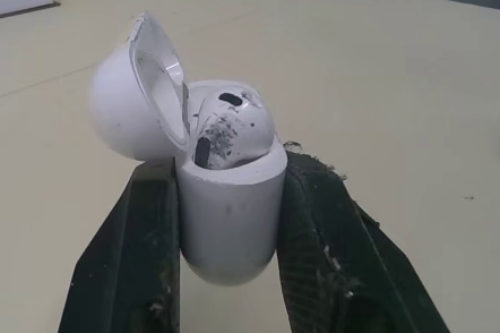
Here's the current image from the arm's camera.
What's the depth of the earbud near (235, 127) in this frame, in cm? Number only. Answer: 7.5
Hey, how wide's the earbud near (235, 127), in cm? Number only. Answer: 1.3
